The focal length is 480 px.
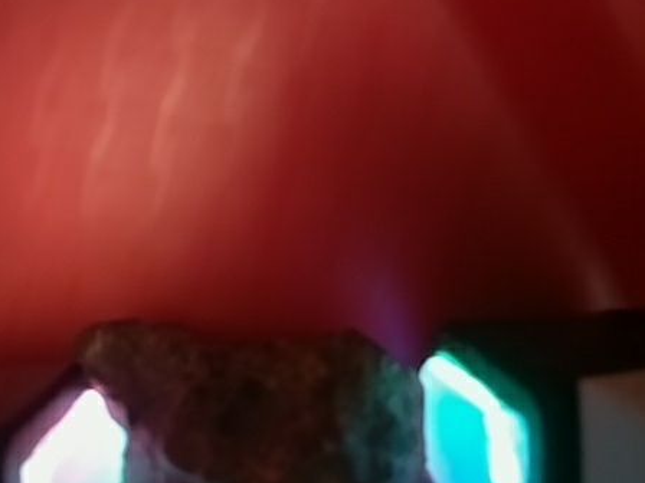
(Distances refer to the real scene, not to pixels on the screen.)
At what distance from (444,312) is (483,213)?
1.8cm

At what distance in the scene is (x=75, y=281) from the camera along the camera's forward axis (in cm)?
7.6

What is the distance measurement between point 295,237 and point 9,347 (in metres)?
0.05

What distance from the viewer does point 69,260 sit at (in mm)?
75

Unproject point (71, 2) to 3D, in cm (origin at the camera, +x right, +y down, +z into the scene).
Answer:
(-3.9, -3.8, 6.8)

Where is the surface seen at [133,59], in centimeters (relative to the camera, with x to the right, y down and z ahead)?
(-3.0, -2.9, 7.2)

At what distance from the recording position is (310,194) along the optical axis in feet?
0.26

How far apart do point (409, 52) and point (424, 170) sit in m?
0.02

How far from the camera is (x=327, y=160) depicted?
7.9 centimetres

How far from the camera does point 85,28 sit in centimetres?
6.9

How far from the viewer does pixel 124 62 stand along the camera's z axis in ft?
0.24

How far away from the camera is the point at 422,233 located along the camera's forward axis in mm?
83

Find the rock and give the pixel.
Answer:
(265, 429)

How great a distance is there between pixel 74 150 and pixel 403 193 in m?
0.06

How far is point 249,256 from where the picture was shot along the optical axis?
0.08 metres
